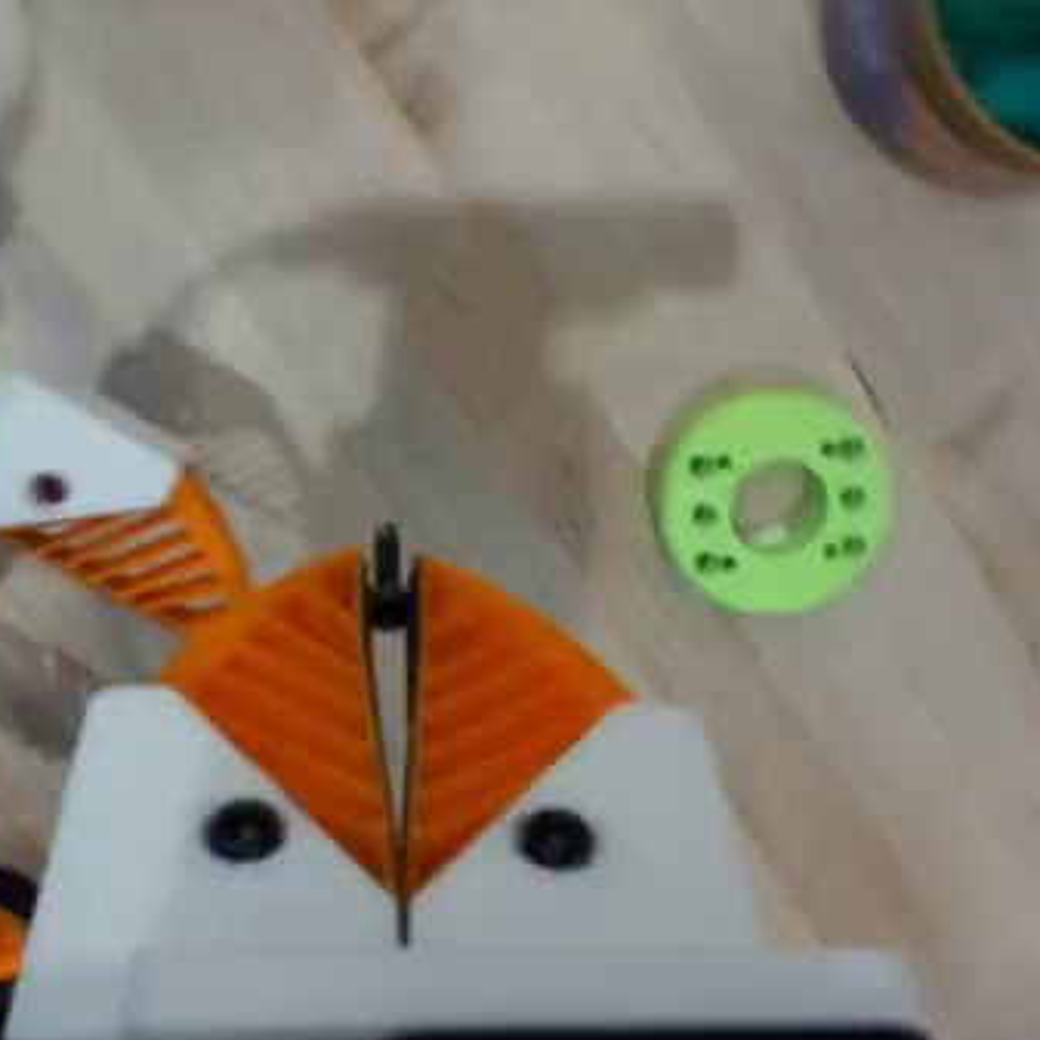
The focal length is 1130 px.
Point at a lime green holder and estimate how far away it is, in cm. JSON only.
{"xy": [779, 569], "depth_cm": 44.2}
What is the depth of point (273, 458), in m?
0.451
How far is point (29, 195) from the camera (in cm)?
42.7
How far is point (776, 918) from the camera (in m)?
0.502
